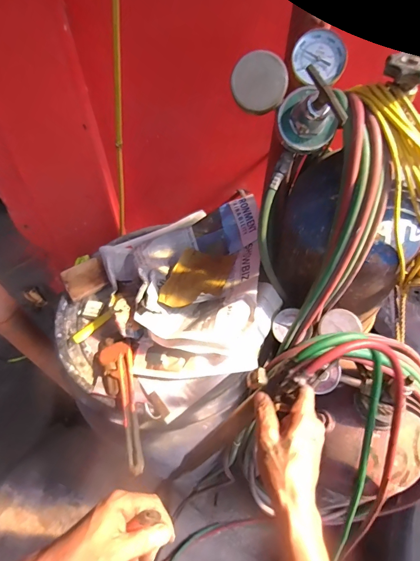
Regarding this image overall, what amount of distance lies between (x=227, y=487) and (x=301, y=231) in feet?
3.503

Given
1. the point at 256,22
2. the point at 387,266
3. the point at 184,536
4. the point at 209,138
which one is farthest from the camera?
the point at 184,536

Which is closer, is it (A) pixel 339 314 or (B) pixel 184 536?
(A) pixel 339 314

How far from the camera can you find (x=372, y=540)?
905 millimetres

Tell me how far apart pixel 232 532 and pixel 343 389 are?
853 millimetres

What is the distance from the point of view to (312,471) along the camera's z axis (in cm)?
36.1

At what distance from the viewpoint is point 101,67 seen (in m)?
0.665

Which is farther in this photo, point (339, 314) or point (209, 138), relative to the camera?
point (209, 138)

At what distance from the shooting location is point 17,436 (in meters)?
1.499

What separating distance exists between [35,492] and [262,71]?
1606mm

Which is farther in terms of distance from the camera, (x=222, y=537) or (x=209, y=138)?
(x=222, y=537)

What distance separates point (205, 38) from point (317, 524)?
33.66 inches

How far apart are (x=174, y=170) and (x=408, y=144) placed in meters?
0.587

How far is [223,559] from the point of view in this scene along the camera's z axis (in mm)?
1102

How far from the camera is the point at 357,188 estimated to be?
1.301 ft

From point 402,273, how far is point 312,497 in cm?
34.9

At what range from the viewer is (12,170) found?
0.710m

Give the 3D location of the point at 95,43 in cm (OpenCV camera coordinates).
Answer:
(-22.0, -45.4, 63.1)

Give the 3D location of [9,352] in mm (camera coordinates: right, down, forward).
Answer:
(-1016, 364, 1660)

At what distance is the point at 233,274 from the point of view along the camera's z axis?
1.952 ft

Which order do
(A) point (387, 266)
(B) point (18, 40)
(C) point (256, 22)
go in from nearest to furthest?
1. (A) point (387, 266)
2. (B) point (18, 40)
3. (C) point (256, 22)

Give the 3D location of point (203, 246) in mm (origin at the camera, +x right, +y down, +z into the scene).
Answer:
(-13, -69, 665)

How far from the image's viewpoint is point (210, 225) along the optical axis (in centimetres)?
67.2
